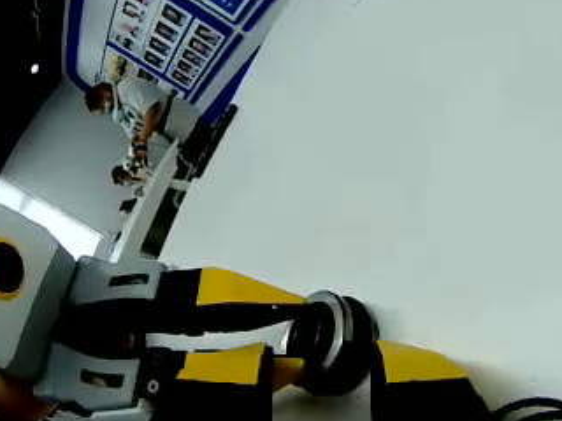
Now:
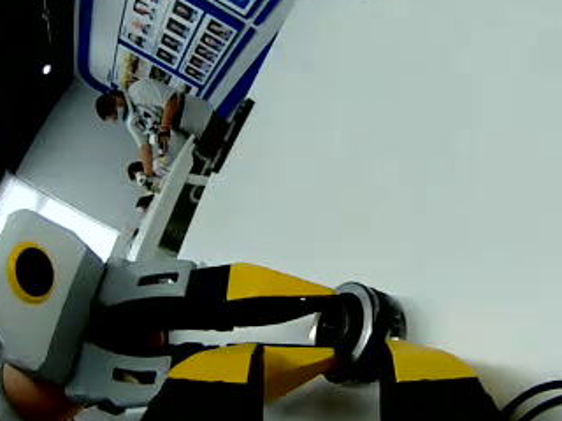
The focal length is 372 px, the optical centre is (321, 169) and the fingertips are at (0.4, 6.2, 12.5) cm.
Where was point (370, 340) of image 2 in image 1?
[342, 350]
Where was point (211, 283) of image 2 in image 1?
[182, 286]
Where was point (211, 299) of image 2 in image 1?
[182, 302]
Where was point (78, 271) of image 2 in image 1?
[48, 268]
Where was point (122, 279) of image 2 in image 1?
[92, 279]
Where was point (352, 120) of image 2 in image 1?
[329, 127]
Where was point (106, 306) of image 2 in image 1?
[76, 305]
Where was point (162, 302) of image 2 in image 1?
[131, 304]
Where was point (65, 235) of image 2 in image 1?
[37, 231]
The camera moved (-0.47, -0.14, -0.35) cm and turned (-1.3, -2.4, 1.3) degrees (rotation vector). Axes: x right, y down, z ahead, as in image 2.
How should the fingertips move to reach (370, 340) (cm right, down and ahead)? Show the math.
Match in image 1: (342, 350)
Lens distortion: too large to triangulate
Depth by eye: about 12.7 cm
Right of the camera: about 1.8 cm
Down from the camera: about 6.4 cm
From the fingertips = (right, down, depth) - fingertips = (1.8, 6.4, 12.7) - (0.4, 6.2, 12.5) = (1.4, 0.2, 0.2) cm
Would closing now pinch that exact spot? yes
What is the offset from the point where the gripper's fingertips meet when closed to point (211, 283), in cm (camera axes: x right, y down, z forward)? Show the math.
Match in image 1: (182, 286)
Lens distortion: too large to triangulate
Depth by eye: about 15.7 cm
Right of the camera: about -4.9 cm
Down from the camera: about 5.1 cm
From the fingertips = (right, down, depth) - fingertips = (-4.9, 5.1, 15.7) - (0.4, 6.2, 12.5) = (-5.3, -1.1, 3.2) cm
Would closing now pinch that exact spot? no
